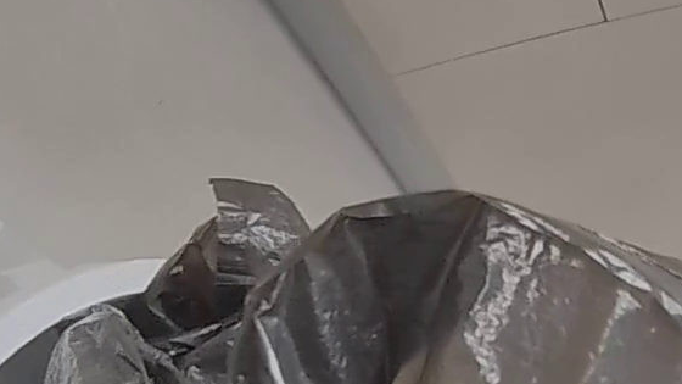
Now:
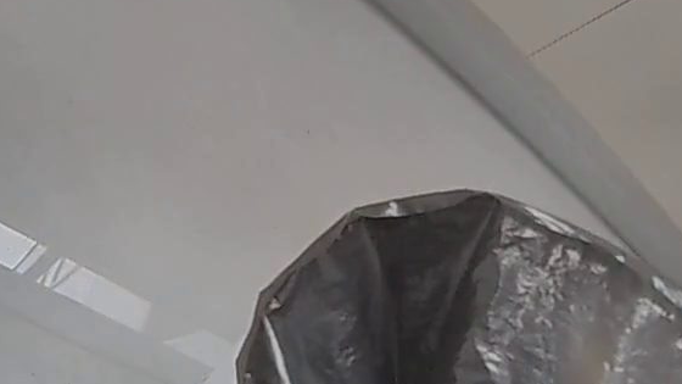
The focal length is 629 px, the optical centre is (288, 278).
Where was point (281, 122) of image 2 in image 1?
[137, 88]
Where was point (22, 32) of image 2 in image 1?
out of view
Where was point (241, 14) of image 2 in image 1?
out of view
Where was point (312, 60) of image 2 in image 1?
[184, 33]
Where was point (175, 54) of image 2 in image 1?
[48, 0]
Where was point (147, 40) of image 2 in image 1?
out of view
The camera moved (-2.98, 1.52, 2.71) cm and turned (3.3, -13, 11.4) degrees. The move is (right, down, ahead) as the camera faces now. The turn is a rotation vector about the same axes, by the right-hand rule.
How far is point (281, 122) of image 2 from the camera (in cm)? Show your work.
Same point in image 1: (137, 88)
Lens distortion: too large to triangulate
Depth by eye ≈ 52.0 cm
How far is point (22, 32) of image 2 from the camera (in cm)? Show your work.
Same point in image 1: out of view, so can't triangulate
Depth by eye ≈ 39.8 cm
